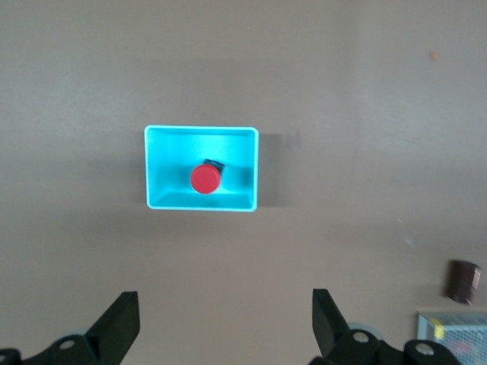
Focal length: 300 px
distance gripper fingertips→the red button (cm)?
approximately 22.3 cm
